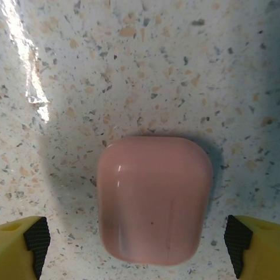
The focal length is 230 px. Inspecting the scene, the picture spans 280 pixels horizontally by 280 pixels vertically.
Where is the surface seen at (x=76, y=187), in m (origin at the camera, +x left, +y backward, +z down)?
(0.030, -0.106, 0.022)

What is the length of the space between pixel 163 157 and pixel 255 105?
42 millimetres

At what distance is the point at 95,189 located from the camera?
10.6 cm

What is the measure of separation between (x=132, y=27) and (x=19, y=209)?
0.10 meters

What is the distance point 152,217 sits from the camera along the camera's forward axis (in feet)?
0.28

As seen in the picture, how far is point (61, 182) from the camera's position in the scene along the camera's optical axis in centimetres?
10.5

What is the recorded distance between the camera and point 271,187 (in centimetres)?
10.5

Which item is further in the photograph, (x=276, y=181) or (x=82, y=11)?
(x=276, y=181)

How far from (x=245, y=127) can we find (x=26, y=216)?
112 mm

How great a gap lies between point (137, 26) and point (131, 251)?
0.290 feet

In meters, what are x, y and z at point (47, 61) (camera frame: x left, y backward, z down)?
(0.034, -0.084, -0.029)

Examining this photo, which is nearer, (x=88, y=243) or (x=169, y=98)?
(x=169, y=98)

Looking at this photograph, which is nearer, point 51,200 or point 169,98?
point 169,98

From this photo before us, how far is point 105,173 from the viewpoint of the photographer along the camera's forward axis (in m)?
0.09

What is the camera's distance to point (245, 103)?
0.09 metres

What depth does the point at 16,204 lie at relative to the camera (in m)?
0.11

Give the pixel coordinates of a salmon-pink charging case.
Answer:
[152, 198]

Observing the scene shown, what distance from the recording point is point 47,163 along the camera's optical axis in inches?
3.99
